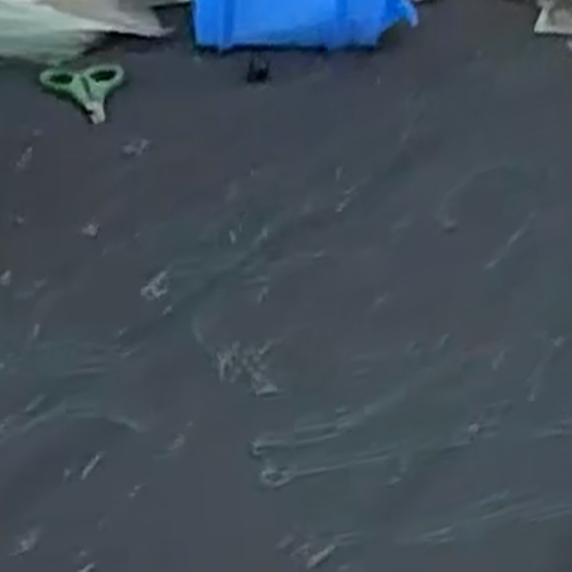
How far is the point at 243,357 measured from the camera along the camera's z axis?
54.9 centimetres

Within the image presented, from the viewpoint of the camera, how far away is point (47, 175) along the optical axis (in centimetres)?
71.3

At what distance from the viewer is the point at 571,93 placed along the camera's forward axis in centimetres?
88.0

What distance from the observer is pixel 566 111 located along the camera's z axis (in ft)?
2.770

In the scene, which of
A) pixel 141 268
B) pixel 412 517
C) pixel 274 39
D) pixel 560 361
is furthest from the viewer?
pixel 274 39

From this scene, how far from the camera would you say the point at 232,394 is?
0.530 metres

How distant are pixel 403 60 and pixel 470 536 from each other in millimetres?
521

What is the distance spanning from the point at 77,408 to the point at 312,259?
0.163 m

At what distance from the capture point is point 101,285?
1.968ft

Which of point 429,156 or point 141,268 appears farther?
point 429,156

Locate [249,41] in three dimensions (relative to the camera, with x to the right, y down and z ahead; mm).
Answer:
(-29, -187, 911)

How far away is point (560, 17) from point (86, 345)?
2.104ft

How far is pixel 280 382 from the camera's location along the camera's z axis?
21.09 inches

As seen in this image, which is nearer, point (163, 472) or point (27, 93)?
point (163, 472)

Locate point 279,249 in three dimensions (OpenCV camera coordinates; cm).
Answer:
(-0.4, -1.9, 61.9)

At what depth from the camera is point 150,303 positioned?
1.912ft

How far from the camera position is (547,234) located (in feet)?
2.178

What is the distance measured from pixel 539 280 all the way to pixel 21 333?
26.7 cm

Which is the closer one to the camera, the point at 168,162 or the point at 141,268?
the point at 141,268

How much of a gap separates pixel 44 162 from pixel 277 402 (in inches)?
11.11

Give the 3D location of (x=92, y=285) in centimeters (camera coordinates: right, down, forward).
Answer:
(-10.0, 0.0, 60.0)

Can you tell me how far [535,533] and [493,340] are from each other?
137mm

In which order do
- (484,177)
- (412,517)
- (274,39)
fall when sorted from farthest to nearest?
(274,39) > (484,177) > (412,517)
